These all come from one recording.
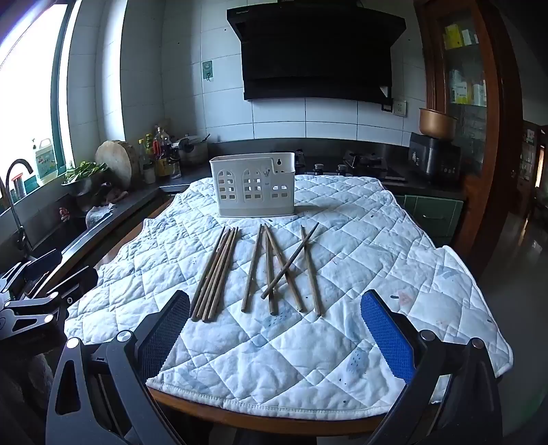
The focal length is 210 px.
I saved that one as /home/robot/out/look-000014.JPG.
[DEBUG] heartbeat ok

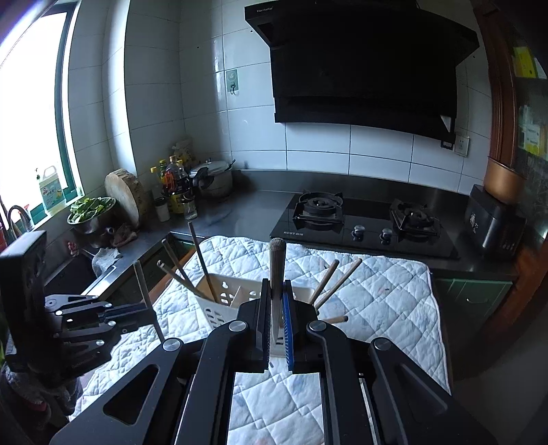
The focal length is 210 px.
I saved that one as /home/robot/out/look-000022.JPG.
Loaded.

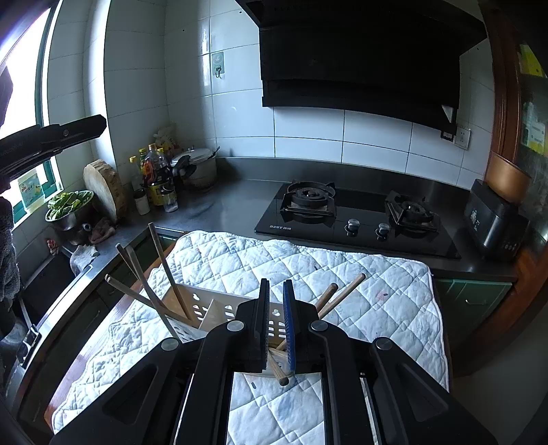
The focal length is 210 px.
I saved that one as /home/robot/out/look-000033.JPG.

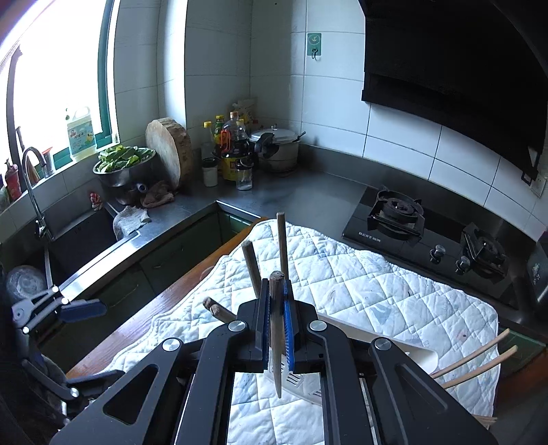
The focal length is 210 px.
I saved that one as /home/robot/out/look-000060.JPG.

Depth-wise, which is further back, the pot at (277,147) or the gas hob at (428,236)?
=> The pot, I'd say.
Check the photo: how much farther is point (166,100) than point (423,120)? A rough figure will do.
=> It's 146 mm deeper.
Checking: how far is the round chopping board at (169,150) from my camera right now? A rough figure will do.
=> The camera is 654 mm from the round chopping board at (169,150).
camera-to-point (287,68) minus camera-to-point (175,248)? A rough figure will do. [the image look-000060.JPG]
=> 164 mm farther.
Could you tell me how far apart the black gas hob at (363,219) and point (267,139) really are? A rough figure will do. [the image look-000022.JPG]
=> Looks like 642 mm.
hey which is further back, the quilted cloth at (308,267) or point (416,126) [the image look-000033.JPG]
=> Point (416,126) is further.
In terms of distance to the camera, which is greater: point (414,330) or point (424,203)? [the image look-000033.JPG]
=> Point (424,203) is the more distant one.
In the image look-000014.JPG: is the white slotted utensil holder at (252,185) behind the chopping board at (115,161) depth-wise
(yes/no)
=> no
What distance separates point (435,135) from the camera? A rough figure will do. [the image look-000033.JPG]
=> About 688 mm.
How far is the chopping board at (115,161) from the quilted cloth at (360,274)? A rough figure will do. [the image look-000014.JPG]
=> approx 1143 mm
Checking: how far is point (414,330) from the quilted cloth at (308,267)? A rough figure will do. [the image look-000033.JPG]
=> About 296 mm.
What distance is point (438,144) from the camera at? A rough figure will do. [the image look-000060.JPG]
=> 627 mm.
